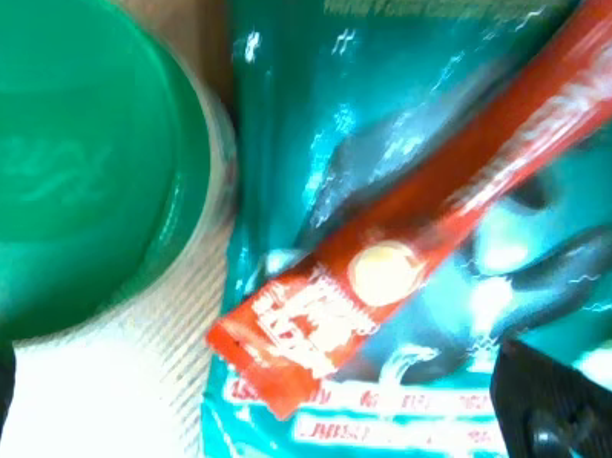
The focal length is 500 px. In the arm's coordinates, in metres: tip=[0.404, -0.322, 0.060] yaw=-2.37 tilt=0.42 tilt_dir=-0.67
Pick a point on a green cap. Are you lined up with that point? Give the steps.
Green cap: at (14, 138)
Where the gripper would land: (261, 309)
Offset right in the picture ≈ -0.034 m
Offset up in the picture ≈ 0.041 m
Picture right, in the arm's axes = (cos(yaw), sin(yaw)) = (cos(-2.37), sin(-2.37)) = (-0.717, -0.697)
Picture up, in the arm's axes = (-sin(yaw), cos(yaw)) = (0.697, -0.717)
Move = offset right × picture right + offset up × picture up = -0.034 × (-0.717, -0.697) + 0.041 × (0.697, -0.717) = (0.053, -0.006) m
New position = tip + move = (0.404, -0.322) + (0.053, -0.006) = (0.457, -0.328) m
Length of the move = √(0.053² + (-0.006)²) = 0.053 m
Lined up (within 0.02 m)? 0.053 ≥ 0.02, so no
